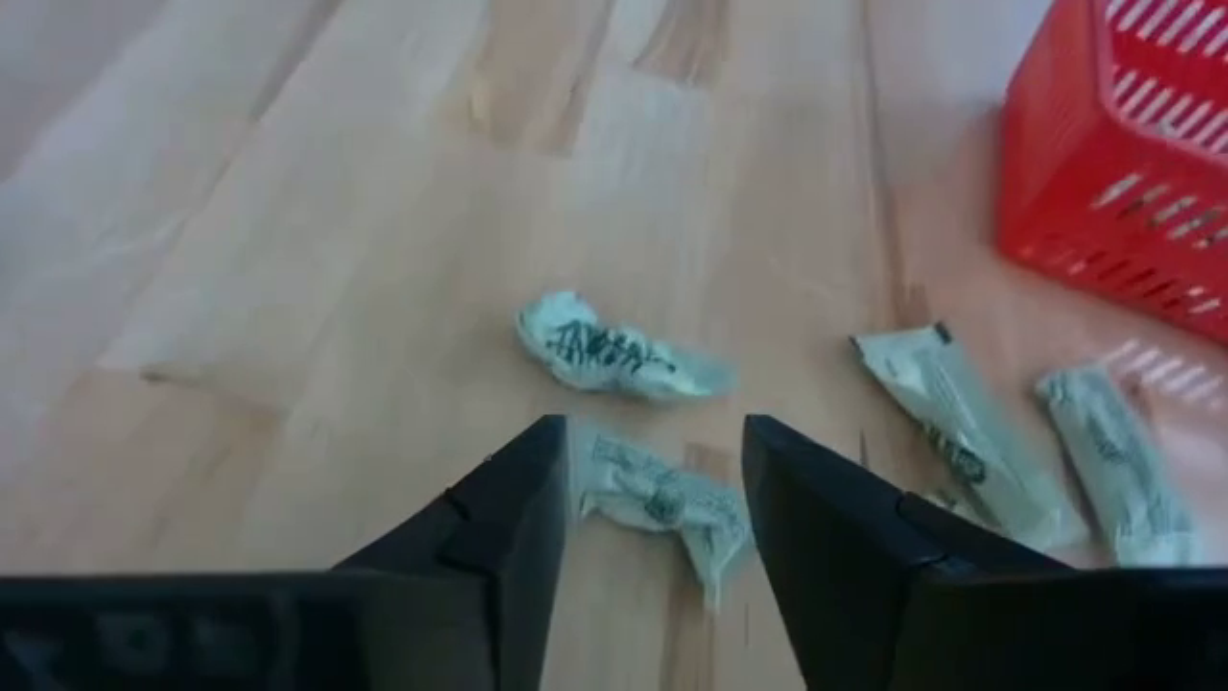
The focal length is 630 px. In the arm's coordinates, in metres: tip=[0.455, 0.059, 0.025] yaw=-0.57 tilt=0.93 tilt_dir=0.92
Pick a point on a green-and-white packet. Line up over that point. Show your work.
Green-and-white packet: at (1140, 509)
Spot straight below the gripper: (652, 486)
Offset right in the picture ≈ 0.117 m
Offset up in the picture ≈ 0.003 m
Picture right, in the arm's axes = (cos(yaw), sin(yaw)) = (cos(-0.57), sin(-0.57)) = (0.842, -0.540)
Picture up, in the arm's axes = (-sin(yaw), cos(yaw)) = (0.540, 0.842)
Move = offset right × picture right + offset up × picture up = 0.117 × (0.842, -0.540) + 0.003 × (0.540, 0.842) = (0.100, -0.061) m
Goal = tip + move = (0.455, 0.059) + (0.100, -0.061) = (0.555, -0.002) m
Length of the move = √(0.100² + (-0.061)²) = 0.117 m
Already lined up (within 0.02 m)? 0.117 ≥ 0.02, so no
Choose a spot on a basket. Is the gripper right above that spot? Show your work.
Basket: at (1115, 116)
Spot straight below the gripper: (652, 486)
Offset right in the picture ≈ 0.103 m
Offset up in the picture ≈ 0.078 m
Picture right, in the arm's axes = (cos(yaw), sin(yaw)) = (cos(-0.57), sin(-0.57)) = (0.842, -0.540)
Picture up, in the arm's axes = (-sin(yaw), cos(yaw)) = (0.540, 0.842)
Move = offset right × picture right + offset up × picture up = 0.103 × (0.842, -0.540) + 0.078 × (0.540, 0.842) = (0.129, 0.010) m
Goal = tip + move = (0.455, 0.059) + (0.129, 0.010) = (0.584, 0.069) m
Length of the move = √(0.129² + 0.010²) = 0.129 m
Lined up (within 0.02 m)? 0.129 ≥ 0.02, so no
